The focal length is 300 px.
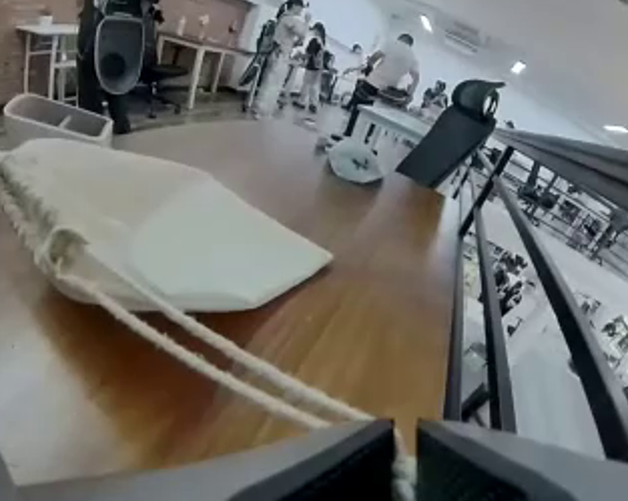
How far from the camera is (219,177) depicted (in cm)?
46.4

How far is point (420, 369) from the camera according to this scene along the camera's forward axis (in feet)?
0.80

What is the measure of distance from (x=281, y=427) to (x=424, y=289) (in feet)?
0.81

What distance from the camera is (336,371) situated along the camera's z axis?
227mm

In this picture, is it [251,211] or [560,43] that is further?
[560,43]

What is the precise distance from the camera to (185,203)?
0.34 metres

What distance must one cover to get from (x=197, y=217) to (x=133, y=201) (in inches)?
2.84

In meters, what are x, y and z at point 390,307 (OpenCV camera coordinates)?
(0.080, 0.061, 0.311)

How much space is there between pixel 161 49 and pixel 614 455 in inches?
164.46

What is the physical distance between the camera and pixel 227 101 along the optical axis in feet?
13.33

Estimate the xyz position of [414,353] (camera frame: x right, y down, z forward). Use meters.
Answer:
(0.090, 0.097, 0.259)

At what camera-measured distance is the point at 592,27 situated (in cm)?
206.9

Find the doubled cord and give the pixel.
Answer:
(195, 361)

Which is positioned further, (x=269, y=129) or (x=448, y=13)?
(x=448, y=13)

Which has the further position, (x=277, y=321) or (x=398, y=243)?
(x=398, y=243)

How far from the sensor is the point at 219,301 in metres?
0.25

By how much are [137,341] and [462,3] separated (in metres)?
4.39

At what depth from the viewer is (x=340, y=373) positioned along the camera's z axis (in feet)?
0.74
